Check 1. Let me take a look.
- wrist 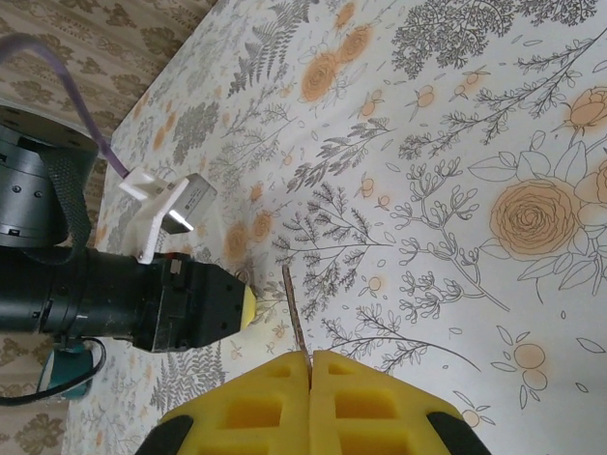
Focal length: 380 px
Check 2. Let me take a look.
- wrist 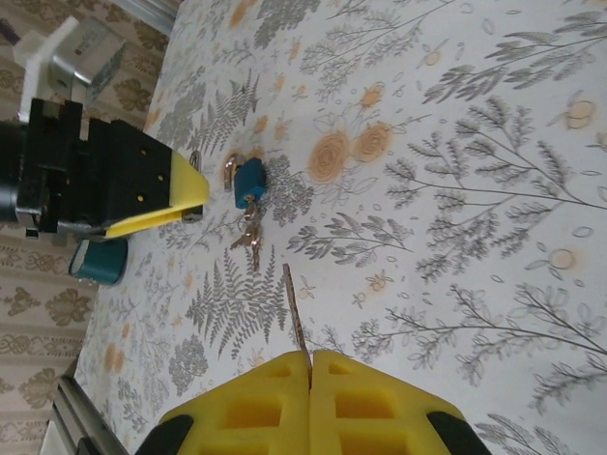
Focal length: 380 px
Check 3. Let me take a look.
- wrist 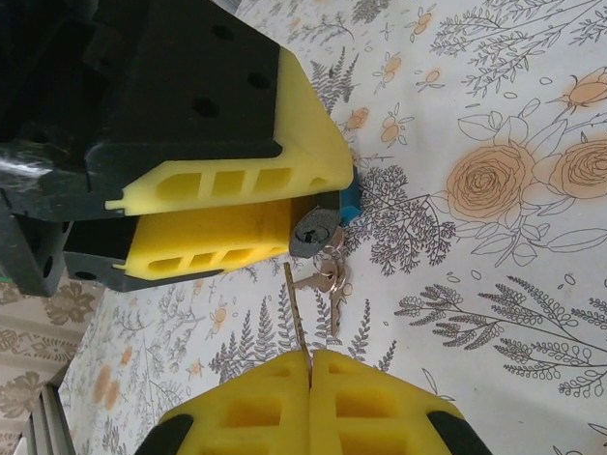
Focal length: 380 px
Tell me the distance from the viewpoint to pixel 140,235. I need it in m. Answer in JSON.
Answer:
{"result_m": 0.110}
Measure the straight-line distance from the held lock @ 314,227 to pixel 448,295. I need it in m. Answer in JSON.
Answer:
{"result_m": 0.086}
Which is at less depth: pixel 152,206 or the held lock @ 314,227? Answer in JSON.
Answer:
{"result": "pixel 152,206"}
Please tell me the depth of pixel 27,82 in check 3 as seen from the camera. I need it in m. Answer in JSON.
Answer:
{"result_m": 0.071}
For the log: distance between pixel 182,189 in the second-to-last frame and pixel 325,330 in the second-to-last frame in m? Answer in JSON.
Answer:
{"result_m": 0.128}
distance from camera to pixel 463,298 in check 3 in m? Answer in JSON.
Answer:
{"result_m": 0.163}
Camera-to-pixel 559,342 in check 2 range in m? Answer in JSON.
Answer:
{"result_m": 0.154}
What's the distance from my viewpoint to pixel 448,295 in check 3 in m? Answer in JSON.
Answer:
{"result_m": 0.169}
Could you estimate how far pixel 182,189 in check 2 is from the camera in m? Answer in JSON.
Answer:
{"result_m": 0.229}
